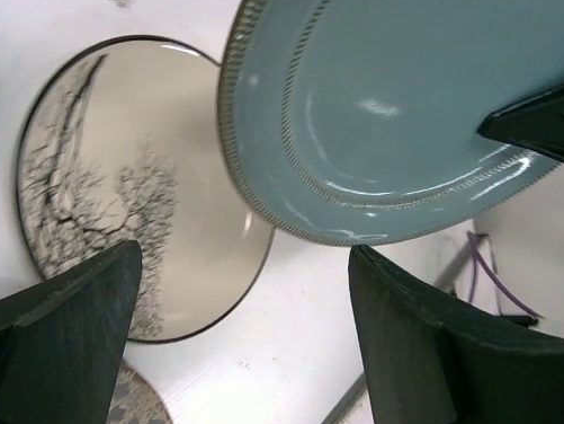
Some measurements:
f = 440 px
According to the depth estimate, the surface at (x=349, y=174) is 22.3 cm from the camera.
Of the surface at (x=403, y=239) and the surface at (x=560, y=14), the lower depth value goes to the surface at (x=560, y=14).
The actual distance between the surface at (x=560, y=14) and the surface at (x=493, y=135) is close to 6.5 cm.
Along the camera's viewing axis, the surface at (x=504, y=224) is 90.9 cm out.
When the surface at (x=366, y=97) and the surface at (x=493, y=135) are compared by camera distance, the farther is the surface at (x=493, y=135).
